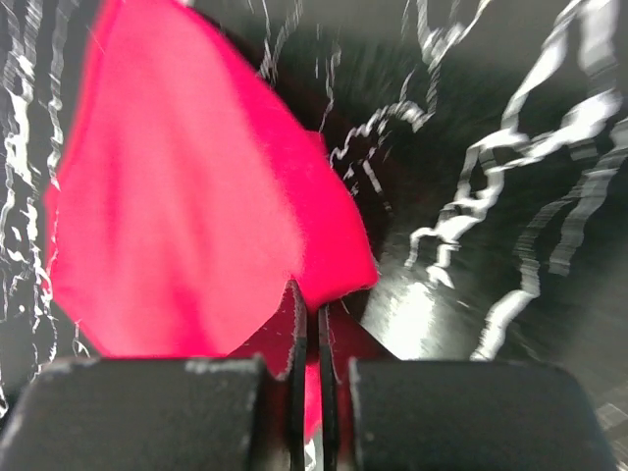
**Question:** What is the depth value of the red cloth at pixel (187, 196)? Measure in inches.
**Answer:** About 9.1 in.

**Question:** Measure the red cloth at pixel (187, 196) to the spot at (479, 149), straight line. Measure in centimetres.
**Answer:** Roughly 16.3 cm in a straight line.

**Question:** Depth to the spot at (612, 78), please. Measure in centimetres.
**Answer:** 15.8 cm.

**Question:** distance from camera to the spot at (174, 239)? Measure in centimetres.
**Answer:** Around 24.2 cm.

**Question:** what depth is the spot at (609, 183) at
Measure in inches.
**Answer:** Around 6.5 in.

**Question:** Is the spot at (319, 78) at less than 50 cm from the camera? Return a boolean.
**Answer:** true

